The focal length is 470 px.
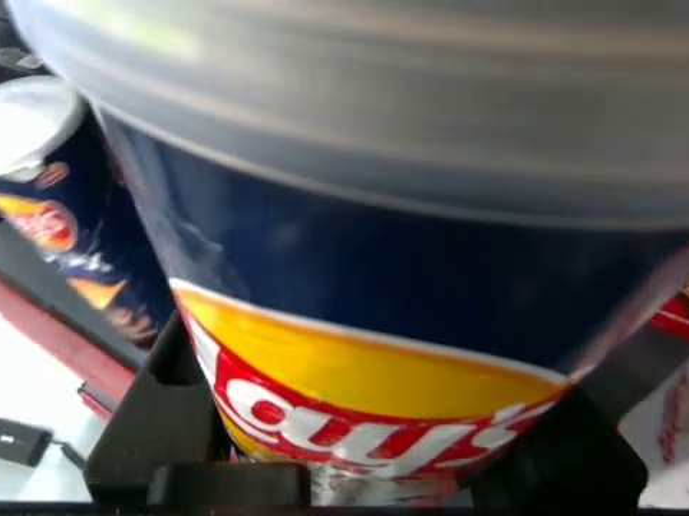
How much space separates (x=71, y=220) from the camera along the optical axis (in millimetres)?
224

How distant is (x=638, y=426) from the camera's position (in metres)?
0.317

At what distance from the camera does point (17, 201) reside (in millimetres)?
205

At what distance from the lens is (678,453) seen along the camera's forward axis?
30.6 centimetres

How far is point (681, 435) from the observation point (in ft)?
1.001

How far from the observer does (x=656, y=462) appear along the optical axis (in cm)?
31.0

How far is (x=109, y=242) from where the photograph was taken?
0.245m

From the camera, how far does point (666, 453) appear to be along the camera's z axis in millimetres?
308
